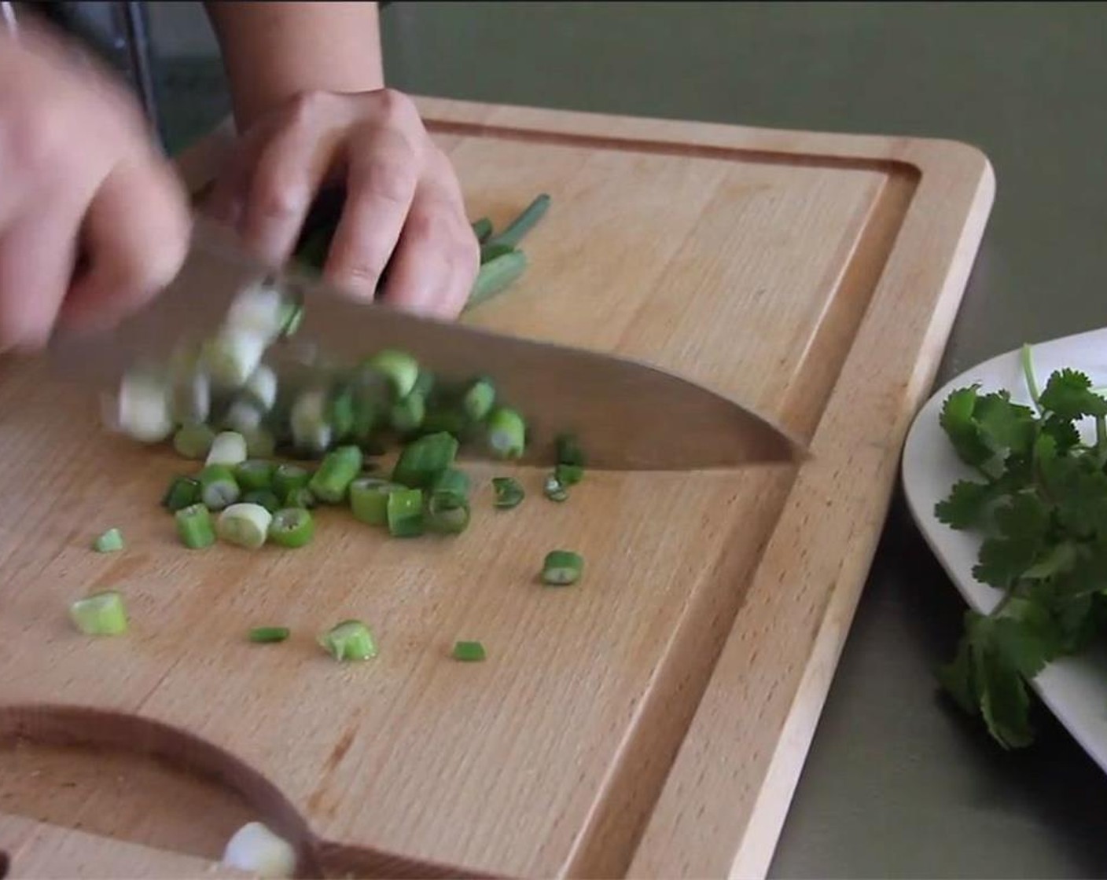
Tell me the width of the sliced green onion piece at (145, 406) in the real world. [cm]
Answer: Roughly 1.4 cm.
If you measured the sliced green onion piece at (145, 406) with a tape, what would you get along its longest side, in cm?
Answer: Roughly 2.0 cm.
